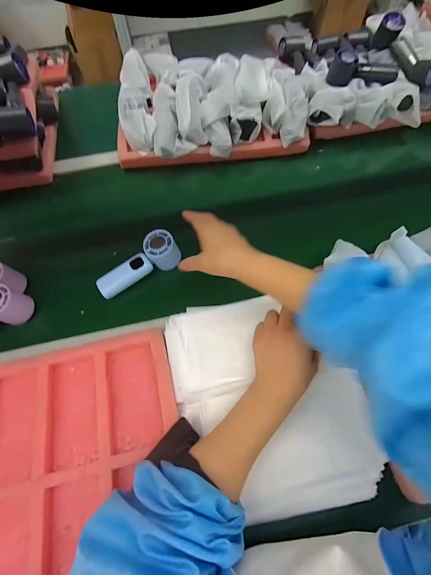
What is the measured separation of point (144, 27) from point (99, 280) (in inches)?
97.08

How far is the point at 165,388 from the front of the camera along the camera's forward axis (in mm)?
413

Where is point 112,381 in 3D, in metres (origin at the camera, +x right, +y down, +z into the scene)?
(-0.151, 0.138, 0.427)

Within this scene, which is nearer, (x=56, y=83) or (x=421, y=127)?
(x=421, y=127)

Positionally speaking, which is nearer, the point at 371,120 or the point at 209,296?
the point at 209,296

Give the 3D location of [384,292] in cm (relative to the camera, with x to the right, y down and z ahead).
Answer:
(14.8, 0.4, 25.6)

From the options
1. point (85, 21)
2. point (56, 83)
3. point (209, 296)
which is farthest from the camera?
point (56, 83)

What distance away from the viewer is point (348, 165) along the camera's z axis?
2.502 feet

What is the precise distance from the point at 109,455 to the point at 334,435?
293 millimetres

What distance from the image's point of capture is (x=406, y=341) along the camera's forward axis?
0.230 metres

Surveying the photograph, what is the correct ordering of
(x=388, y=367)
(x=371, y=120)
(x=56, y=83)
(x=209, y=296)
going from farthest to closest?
(x=56, y=83) > (x=371, y=120) > (x=209, y=296) > (x=388, y=367)

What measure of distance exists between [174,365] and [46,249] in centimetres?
65.5

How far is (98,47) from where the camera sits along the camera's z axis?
2106 mm

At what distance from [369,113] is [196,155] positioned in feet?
1.285

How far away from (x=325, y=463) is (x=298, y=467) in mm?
36

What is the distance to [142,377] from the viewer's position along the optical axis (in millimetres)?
424

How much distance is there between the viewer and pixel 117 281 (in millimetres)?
502

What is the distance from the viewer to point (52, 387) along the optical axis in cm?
41.8

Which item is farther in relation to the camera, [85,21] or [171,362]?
[85,21]

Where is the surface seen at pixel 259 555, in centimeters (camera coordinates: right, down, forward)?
(4.1, 25.0, 27.3)

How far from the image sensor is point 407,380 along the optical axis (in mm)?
222

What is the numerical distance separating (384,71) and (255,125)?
1.069 feet

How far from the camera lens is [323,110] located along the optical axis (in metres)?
0.636
